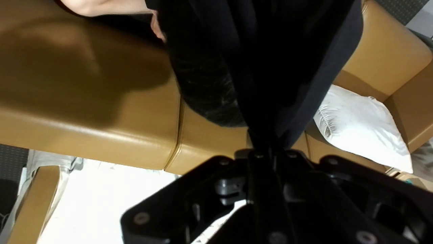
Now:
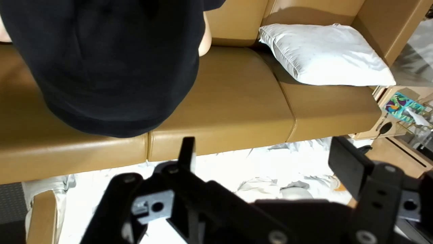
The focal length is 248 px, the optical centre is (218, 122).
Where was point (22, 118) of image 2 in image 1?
[69, 91]
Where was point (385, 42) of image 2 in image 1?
[412, 130]
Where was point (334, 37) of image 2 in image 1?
[369, 110]
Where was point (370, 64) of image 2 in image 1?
[396, 146]
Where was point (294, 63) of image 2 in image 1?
[329, 123]
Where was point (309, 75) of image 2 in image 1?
[341, 139]
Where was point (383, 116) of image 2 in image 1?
hidden
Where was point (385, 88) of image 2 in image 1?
[398, 172]
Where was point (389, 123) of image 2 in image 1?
hidden
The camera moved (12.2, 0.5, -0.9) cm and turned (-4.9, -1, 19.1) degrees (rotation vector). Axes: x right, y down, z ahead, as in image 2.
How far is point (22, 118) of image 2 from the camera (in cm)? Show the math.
Match in image 1: (69, 91)
Lens distortion: small
Corrected for the turn = (69, 91) rotated by (4.9, 1, -19.1) degrees = (69, 120)
Shift in x = 69 - 22 = 47 px
Pixels from centre = 69 - 218 = -149 px
Depth = (focal length * move right - pixels from centre * move ahead) / shift = (248 * 12.2 - (-149) * (-0.9)) / 47 = (3025.6 - 134.1) / 47 = 2891.5 / 47 = 61.5 cm
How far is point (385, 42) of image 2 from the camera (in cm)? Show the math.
Match in image 1: (412, 130)
Lens distortion: small
Corrected for the turn = (412, 130) rotated by (4.9, 1, -19.1) degrees = (410, 43)
Shift in x = 410 - 385 = 25 px
Pixels from centre = 410 - 218 = 192 px
Depth = (focal length * move right - pixels from centre * move ahead) / shift = (248 * 12.2 - 192 * (-0.9)) / 25 = (3025.6 - (-172.8)) / 25 = 3198.4 / 25 = 127.9 cm
